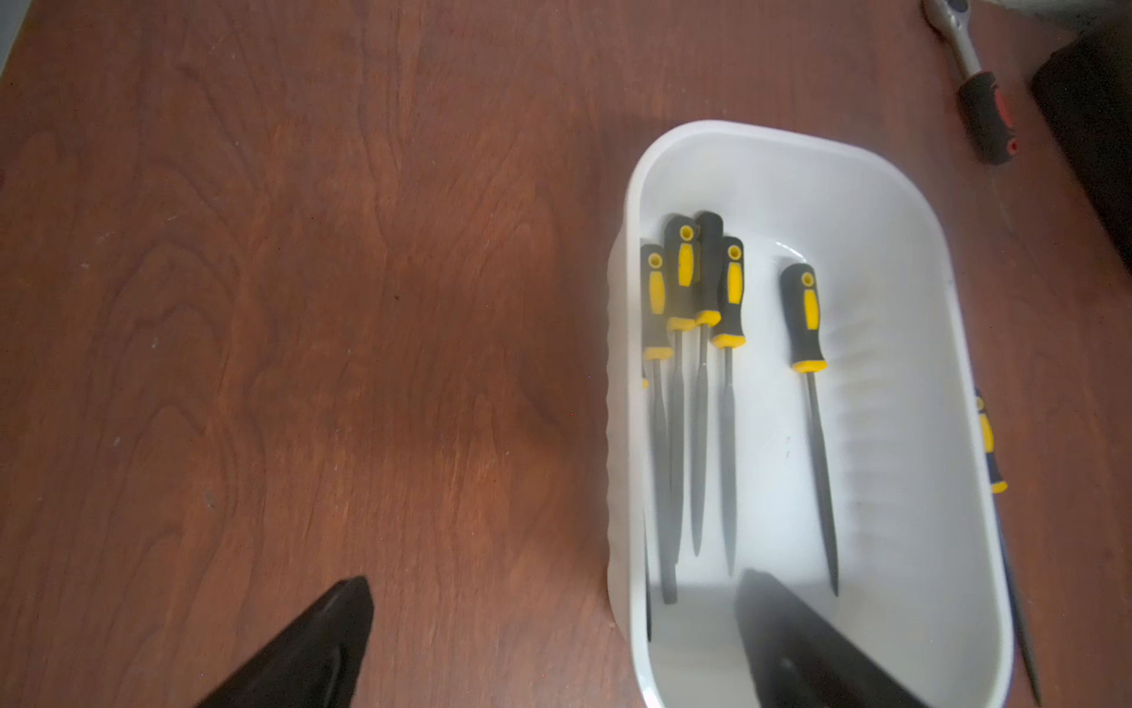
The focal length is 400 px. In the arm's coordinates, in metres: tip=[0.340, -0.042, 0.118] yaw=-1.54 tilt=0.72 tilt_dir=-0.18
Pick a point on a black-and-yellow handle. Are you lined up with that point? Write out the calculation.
Black-and-yellow handle: at (796, 281)
Spot straight below the gripper: (522, 517)
Error right in the image ≈ 0.164 m
Error up in the image ≈ 0.125 m
Image right, in the arm's axes = (cos(yaw), sin(yaw)) = (cos(-1.54), sin(-1.54)) = (0.031, -1.000)
Image up, in the arm's axes = (-sin(yaw), cos(yaw)) = (1.000, 0.031)
Move = error right · image right + error up · image up = 0.164 · (0.031, -1.000) + 0.125 · (1.000, 0.031) = (0.130, -0.160) m
New position = tip + move = (0.340, -0.042) + (0.130, -0.160) = (0.470, -0.202) m
Distance to move = √(0.130² + (-0.160)²) = 0.206 m
Lined up (within 0.02 m)? 0.206 ≥ 0.02, so no
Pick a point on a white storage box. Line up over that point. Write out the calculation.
White storage box: at (815, 202)
Spot straight below the gripper: (522, 517)
Error right in the image ≈ 0.171 m
Error up in the image ≈ 0.167 m
Image right, in the arm's axes = (cos(yaw), sin(yaw)) = (cos(-1.54), sin(-1.54)) = (0.031, -1.000)
Image up, in the arm's axes = (-sin(yaw), cos(yaw)) = (1.000, 0.031)
Move = error right · image right + error up · image up = 0.171 · (0.031, -1.000) + 0.167 · (1.000, 0.031) = (0.172, -0.166) m
New position = tip + move = (0.340, -0.042) + (0.172, -0.166) = (0.512, -0.208) m
Distance to move = √(0.172² + (-0.166)²) = 0.239 m
Lined up before the move (within 0.02 m)? 0.239 ≥ 0.02, so no
